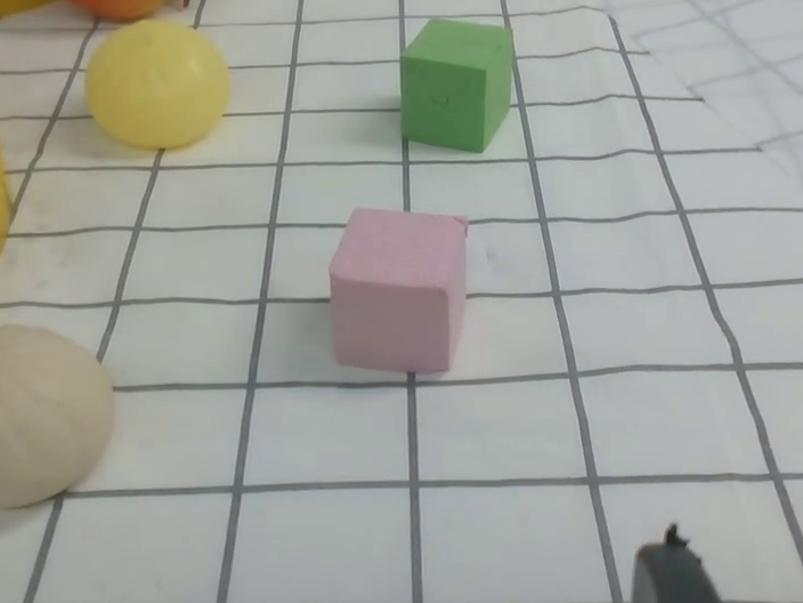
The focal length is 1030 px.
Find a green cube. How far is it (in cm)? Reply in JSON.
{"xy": [459, 53], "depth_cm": 37.8}
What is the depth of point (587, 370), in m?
0.30
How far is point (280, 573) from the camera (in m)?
0.26
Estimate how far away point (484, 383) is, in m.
0.30
